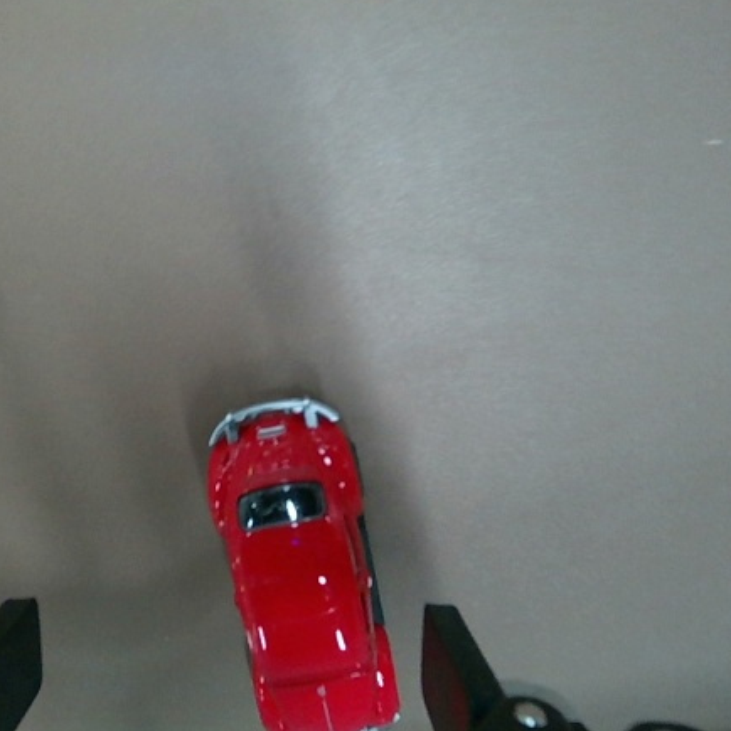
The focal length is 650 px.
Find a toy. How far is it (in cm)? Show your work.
Pixel: (285, 485)
Edges: (234, 585), (372, 561)
Apparent size = sqrt((372 - 234)^2 + (585 - 561)^2) = 140 px
Physical size ≈ 3.9 cm
Distance = focal length * physical size / apparent size = 650 * 3.9 / 140 = 18.1 cm
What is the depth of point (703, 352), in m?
0.200
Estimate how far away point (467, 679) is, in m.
0.115
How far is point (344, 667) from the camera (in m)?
0.176
